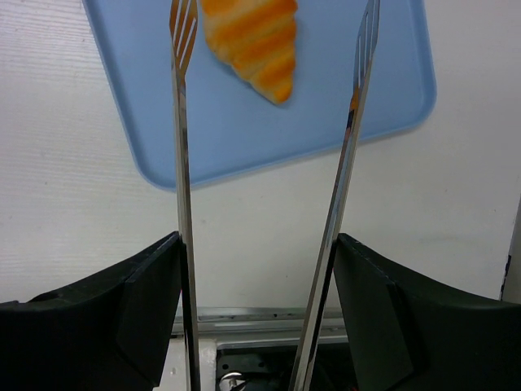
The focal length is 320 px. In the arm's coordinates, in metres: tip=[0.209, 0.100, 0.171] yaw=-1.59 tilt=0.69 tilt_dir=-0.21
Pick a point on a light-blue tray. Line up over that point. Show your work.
Light-blue tray: at (239, 133)
Going straight down, the gripper lands at: (233, 185)
Error right in the picture ~ 0.007 m
Error up in the picture ~ 0.050 m
Picture right, in the arm's axes = (cos(yaw), sin(yaw)) = (cos(-1.59), sin(-1.59)) = (-0.019, -1.000)
Picture up, in the arm's axes = (-sin(yaw), cos(yaw)) = (1.000, -0.019)
Move = error right * picture right + error up * picture up = 0.007 * (-0.019, -1.000) + 0.050 * (1.000, -0.019) = (0.050, -0.008) m
Target = tip + move = (0.209, 0.100) + (0.050, -0.008) = (0.259, 0.092) m
Distance to move = sqrt(0.050**2 + (-0.008)**2) = 0.051 m
Lined up already (within 0.02 m)? 0.051 >= 0.02, so no
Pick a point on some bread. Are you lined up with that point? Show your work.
Bread: at (250, 34)
Going straight down, the gripper lands at: (233, 185)
Error right in the picture ~ 0.013 m
Error up in the picture ~ 0.127 m
Picture right, in the arm's axes = (cos(yaw), sin(yaw)) = (cos(-1.59), sin(-1.59)) = (-0.019, -1.000)
Picture up, in the arm's axes = (-sin(yaw), cos(yaw)) = (1.000, -0.019)
Move = error right * picture right + error up * picture up = 0.013 * (-0.019, -1.000) + 0.127 * (1.000, -0.019) = (0.127, -0.015) m
Target = tip + move = (0.209, 0.100) + (0.127, -0.015) = (0.336, 0.085) m
Distance to move = sqrt(0.127**2 + (-0.015)**2) = 0.128 m
Lined up (within 0.02 m)? 0.128 >= 0.02, so no
